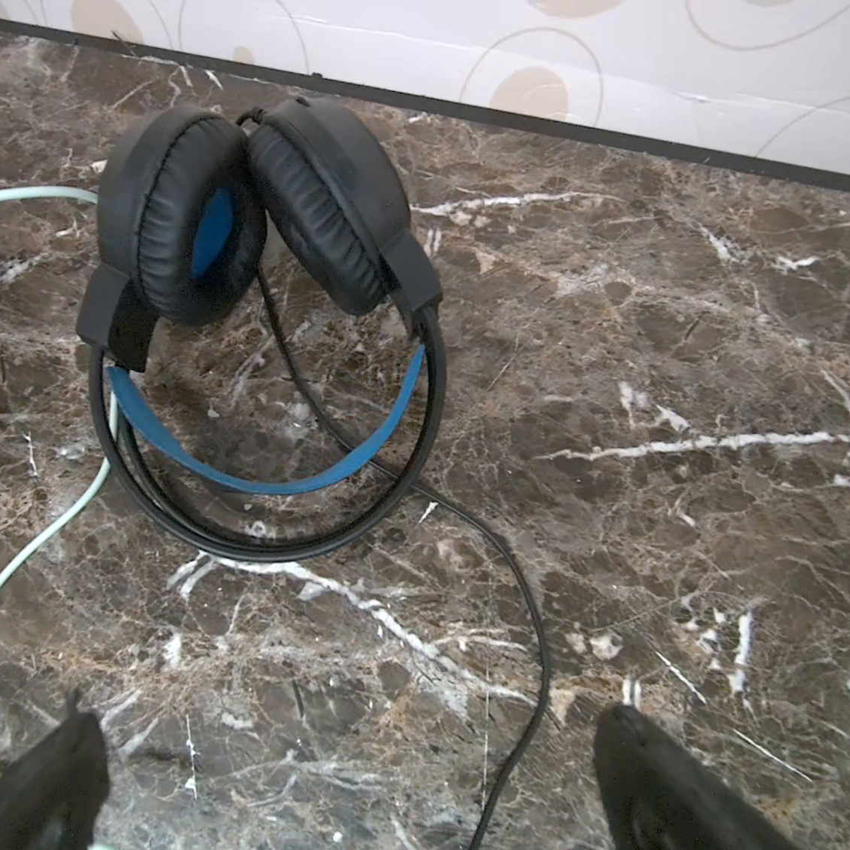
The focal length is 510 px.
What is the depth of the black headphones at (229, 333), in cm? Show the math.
True size ≈ 17.0 cm
Opposite edges: (90, 343), (437, 319)
Size in pixels = √((437 − 90)² + (343 − 319)²) = 348 px
Distance from the camera = focal length × true size / size in pixels = 510 × 17.0 / 348 = 24.9 cm
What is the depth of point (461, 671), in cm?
25.9
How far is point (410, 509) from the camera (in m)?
0.282
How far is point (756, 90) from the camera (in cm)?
34.4
